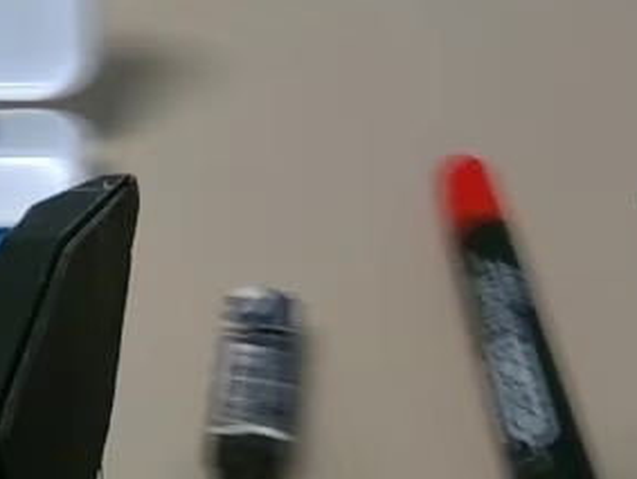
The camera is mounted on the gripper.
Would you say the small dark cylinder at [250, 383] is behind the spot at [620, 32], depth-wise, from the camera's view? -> No
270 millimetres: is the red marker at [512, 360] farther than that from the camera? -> No
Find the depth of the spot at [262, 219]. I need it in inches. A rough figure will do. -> About 10 inches
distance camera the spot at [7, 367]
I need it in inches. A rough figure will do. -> About 3 inches
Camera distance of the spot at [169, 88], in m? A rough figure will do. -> About 0.29 metres
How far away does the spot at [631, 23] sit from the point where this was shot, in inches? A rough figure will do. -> About 14 inches
